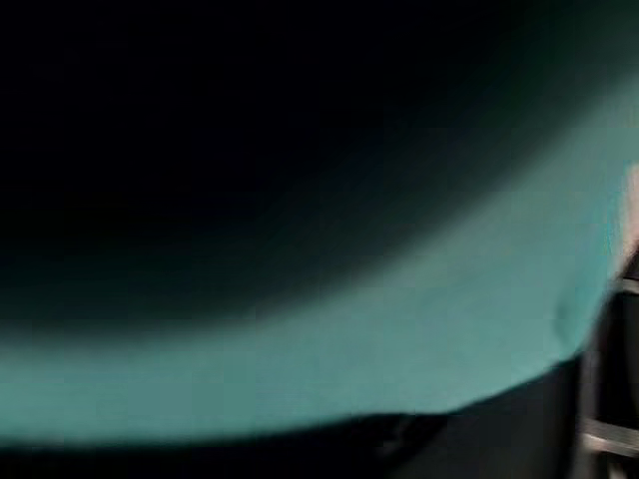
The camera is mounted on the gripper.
Ranking the point at <384, 454> and the point at <196, 390> by distance from the camera, which comes out farther? Tell me briefly.
Answer:
the point at <384, 454>
Please compute the straight-line distance between the point at <569, 106> and the point at <384, 454>. Answer in a sentence.
Answer:
I get 2.8 inches.
what is distance of the point at <174, 288> to the camera
Tell me briefly.
Answer:
1.5 inches, roughly.
depth of the point at <569, 106>
Tell me briefly.
Answer:
Approximately 1.6 inches.
Can you tell how far the point at <527, 444> is from the camera? Tell me briefly.
Answer:
Maybe 1.8 inches.
